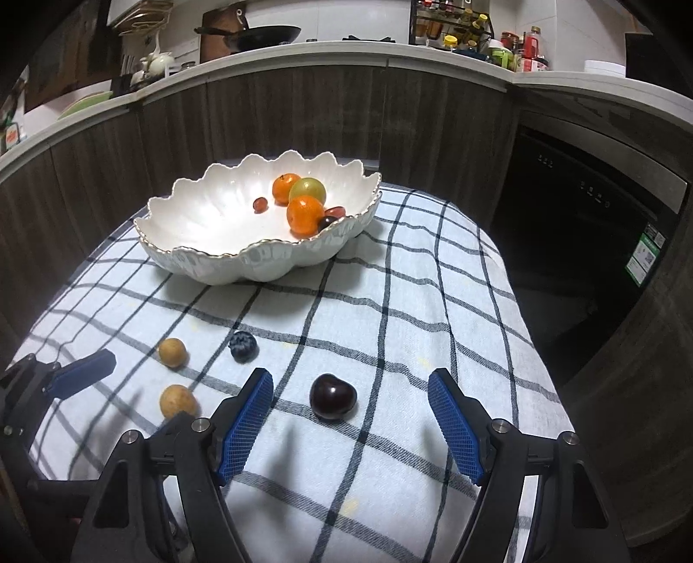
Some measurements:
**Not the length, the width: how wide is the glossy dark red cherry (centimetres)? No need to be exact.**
3cm

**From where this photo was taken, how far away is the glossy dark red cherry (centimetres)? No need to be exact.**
14cm

